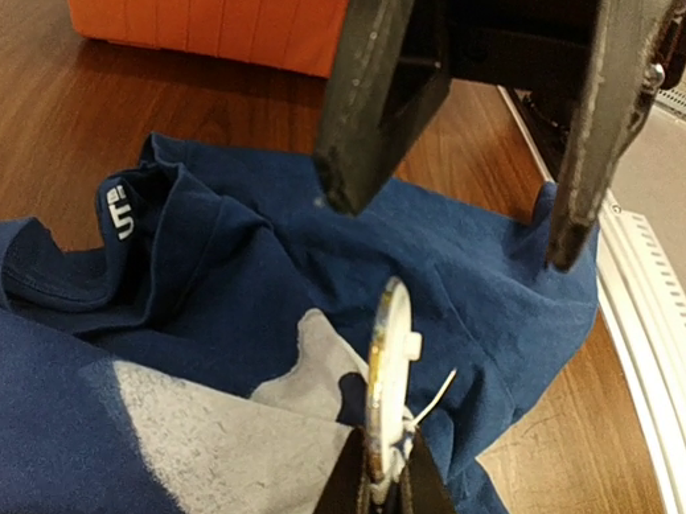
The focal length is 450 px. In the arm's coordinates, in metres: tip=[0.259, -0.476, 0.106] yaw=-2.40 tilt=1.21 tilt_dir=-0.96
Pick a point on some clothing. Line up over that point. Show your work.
Clothing: at (91, 352)
Going straight down, the gripper lands at: (311, 496)
Offset right in the image ≈ -0.078 m
Offset up in the image ≈ 0.016 m
Image right, in the arm's axes = (cos(yaw), sin(yaw)) = (cos(-2.40), sin(-2.40)) = (-0.737, -0.675)
Image up, in the arm's axes = (-sin(yaw), cos(yaw)) = (0.675, -0.737)
Move = offset right × image right + offset up × image up = -0.078 × (-0.737, -0.675) + 0.016 × (0.675, -0.737) = (0.068, 0.041) m
Target = tip + move = (0.259, -0.476) + (0.068, 0.041) = (0.327, -0.435) m
Length of the move = √(0.068² + 0.041²) = 0.079 m
Lined up to begin with (within 0.02 m)? 0.079 ≥ 0.02, so no
